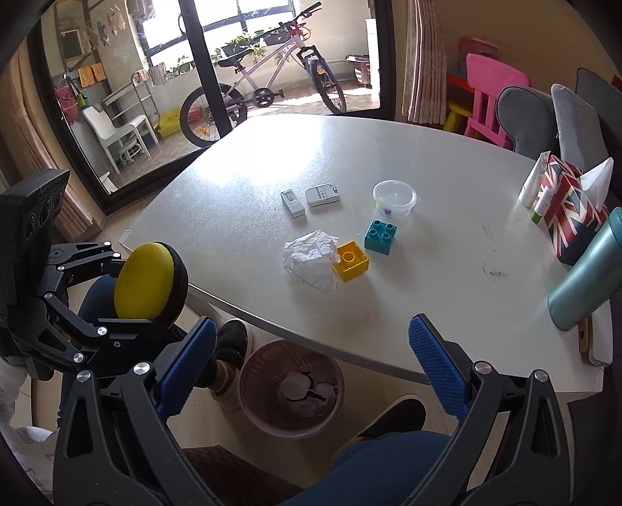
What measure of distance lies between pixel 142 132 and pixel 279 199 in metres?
2.771

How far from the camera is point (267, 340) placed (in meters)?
0.693

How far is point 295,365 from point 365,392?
20.8 centimetres

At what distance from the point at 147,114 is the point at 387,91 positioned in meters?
2.608

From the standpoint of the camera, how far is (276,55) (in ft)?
3.970

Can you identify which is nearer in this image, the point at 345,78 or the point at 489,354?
the point at 489,354

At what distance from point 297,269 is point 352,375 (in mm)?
485

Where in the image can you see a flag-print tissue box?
(570, 206)

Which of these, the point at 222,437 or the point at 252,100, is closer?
the point at 222,437

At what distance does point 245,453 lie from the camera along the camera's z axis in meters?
0.471

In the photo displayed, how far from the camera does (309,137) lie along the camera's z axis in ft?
1.619

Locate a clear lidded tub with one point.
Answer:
[395, 197]

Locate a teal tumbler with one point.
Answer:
(587, 273)

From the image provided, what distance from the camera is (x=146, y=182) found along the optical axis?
1330 mm

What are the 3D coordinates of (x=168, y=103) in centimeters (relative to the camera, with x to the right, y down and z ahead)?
(-174.4, -182.3, 212.6)

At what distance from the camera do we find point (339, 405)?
37.1 cm

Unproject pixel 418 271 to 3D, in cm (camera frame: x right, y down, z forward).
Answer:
(12.2, 2.2, 25.3)

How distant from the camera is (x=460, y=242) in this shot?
0.877 ft

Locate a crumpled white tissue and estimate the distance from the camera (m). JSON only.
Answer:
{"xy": [313, 265], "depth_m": 0.243}

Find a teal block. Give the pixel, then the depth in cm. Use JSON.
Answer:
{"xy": [381, 236], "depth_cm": 26.2}

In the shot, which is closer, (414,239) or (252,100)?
(414,239)

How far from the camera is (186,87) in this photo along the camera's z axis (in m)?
2.051

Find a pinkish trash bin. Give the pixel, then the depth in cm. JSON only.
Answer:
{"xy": [292, 385], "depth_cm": 56.8}
